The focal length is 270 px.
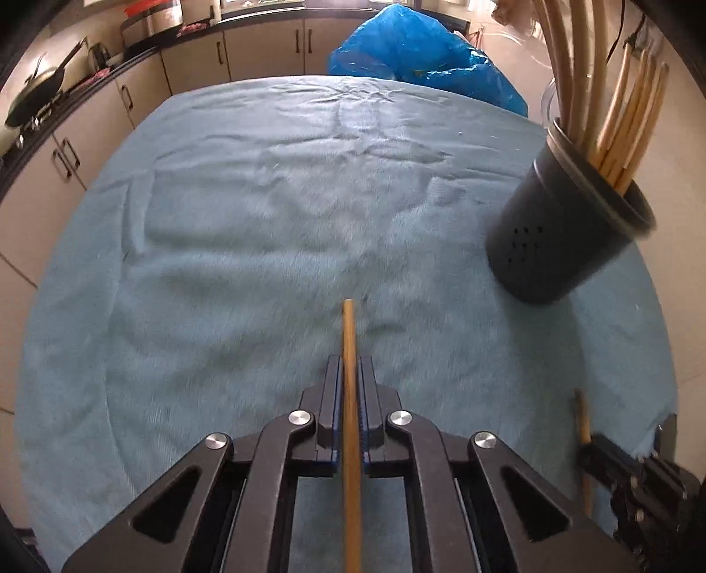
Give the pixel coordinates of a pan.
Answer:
(35, 97)

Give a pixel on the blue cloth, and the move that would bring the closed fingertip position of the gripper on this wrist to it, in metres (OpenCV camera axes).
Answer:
[265,229], offset (-0.053, -0.076, 0.030)

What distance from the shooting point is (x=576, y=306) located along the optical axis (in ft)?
0.51

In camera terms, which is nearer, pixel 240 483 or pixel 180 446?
pixel 240 483

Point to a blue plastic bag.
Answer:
[419, 57]

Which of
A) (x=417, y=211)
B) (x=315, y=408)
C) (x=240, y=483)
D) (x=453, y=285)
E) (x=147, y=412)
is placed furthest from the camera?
(x=417, y=211)

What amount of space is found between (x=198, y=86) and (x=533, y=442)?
5.305 feet

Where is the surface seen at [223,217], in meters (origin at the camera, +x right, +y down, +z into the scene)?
(-0.085, -0.052, 0.163)

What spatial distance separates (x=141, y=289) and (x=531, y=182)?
0.783ft

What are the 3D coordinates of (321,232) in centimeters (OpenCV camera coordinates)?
(-1.8, -3.8, 16.2)

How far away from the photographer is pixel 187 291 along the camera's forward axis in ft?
0.45

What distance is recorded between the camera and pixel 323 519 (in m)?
0.09

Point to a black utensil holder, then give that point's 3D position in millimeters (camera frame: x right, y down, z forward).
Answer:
(561, 247), at (109, -25, 107)

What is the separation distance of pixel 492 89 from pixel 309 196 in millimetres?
451

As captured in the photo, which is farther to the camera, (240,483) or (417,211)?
(417,211)

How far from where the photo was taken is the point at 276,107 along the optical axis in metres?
0.24

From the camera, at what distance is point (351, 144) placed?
0.21 meters

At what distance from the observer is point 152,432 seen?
0.10 metres

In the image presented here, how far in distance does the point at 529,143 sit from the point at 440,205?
244mm

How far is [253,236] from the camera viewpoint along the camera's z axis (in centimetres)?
15.7

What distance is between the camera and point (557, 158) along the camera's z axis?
87 mm

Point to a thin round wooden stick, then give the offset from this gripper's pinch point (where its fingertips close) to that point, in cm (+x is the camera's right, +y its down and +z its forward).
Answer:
(347, 335), offset (-0.1, -1.5, -0.1)
